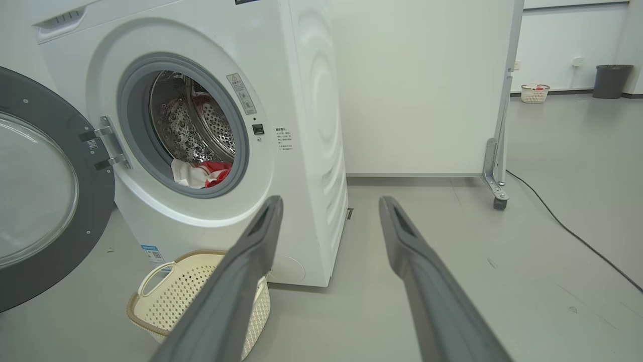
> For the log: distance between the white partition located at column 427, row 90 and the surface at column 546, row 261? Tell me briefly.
approx 68.8 centimeters
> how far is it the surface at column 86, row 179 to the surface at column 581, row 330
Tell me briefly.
Estimated: 116.1 centimeters.
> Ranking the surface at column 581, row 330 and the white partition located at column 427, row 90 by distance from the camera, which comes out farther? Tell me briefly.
The white partition located at column 427, row 90 is further away.
